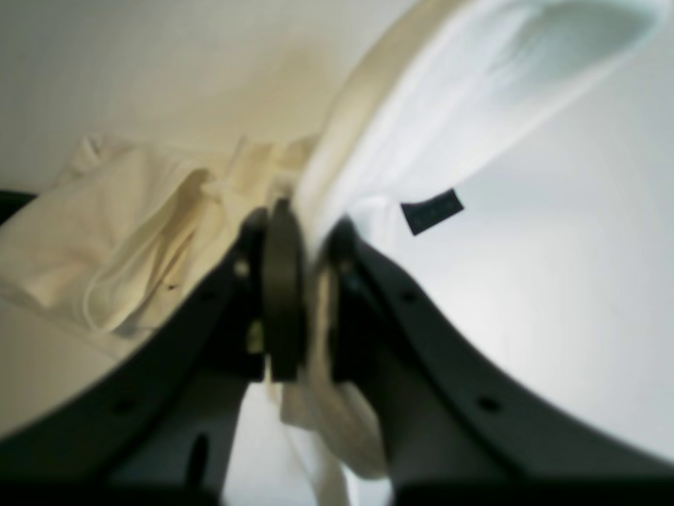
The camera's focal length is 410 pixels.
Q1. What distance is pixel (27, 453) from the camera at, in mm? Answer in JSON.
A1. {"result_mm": 47}

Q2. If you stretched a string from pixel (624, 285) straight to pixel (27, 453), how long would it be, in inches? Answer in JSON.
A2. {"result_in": 9.6}

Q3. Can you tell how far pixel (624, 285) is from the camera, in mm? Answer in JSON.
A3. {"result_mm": 212}

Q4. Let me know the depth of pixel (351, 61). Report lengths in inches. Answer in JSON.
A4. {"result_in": 11.0}

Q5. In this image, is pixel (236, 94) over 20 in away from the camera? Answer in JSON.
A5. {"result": false}

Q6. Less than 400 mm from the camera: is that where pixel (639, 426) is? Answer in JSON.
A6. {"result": true}

